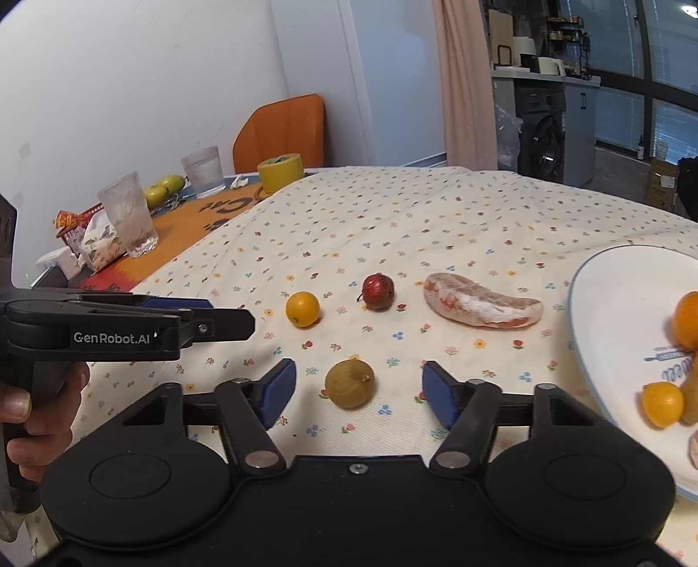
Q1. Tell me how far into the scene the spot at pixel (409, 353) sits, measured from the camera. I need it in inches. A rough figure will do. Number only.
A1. 8

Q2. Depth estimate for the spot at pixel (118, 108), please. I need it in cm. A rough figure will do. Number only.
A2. 82

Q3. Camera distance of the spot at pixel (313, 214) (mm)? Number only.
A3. 410

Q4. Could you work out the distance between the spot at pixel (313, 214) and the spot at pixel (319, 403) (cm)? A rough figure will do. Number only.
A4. 28

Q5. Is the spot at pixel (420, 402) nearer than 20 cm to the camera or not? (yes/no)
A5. yes

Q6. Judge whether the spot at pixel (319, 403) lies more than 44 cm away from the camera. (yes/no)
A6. no

